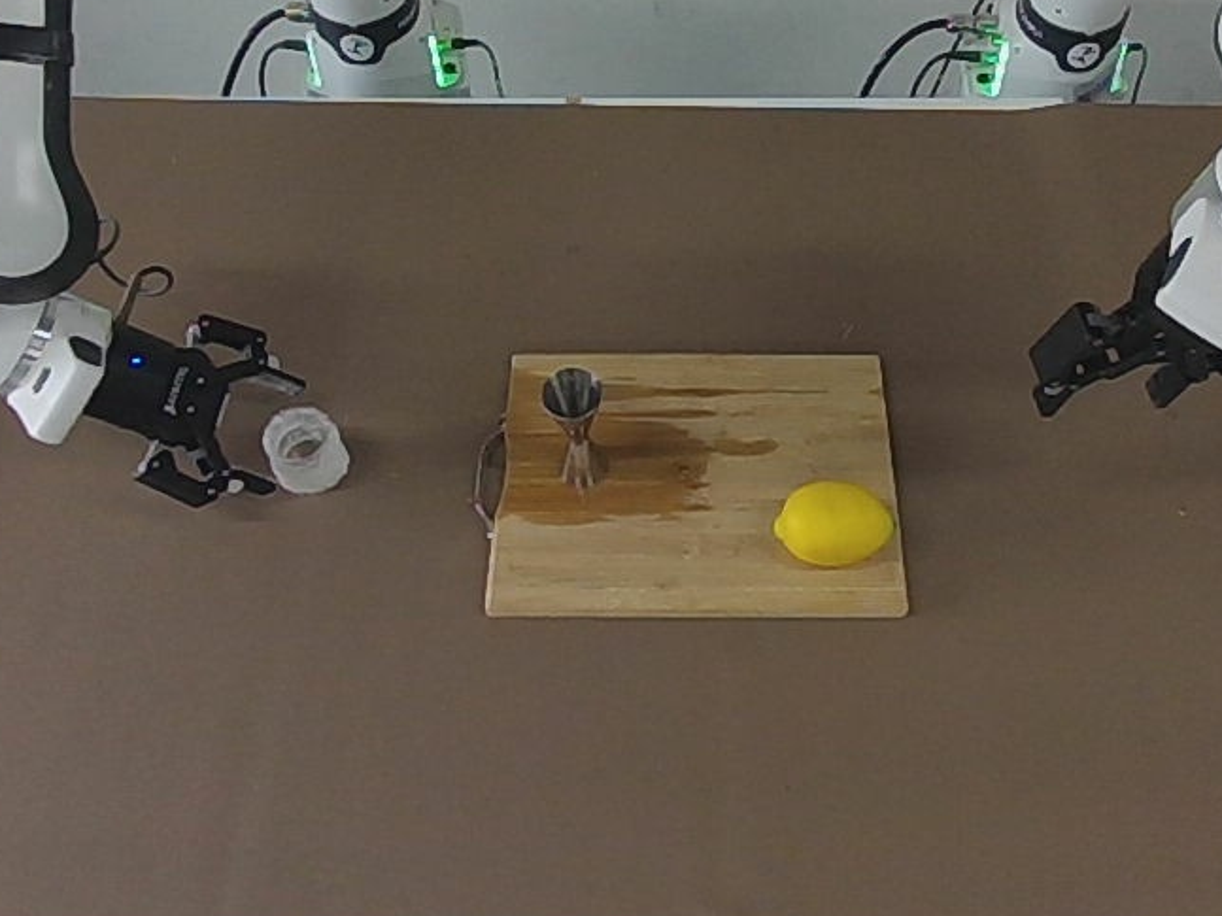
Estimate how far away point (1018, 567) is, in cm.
94.0
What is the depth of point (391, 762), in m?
0.844
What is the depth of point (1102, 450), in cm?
100.3
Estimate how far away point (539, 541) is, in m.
0.926
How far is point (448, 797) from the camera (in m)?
0.829
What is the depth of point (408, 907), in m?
0.788
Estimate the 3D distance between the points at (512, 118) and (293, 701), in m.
0.634
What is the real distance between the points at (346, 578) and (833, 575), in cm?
38.7
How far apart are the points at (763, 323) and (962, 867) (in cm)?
48.2
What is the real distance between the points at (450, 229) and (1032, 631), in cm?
65.0
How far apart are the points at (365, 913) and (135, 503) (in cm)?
39.1
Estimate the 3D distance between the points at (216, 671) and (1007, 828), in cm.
59.6
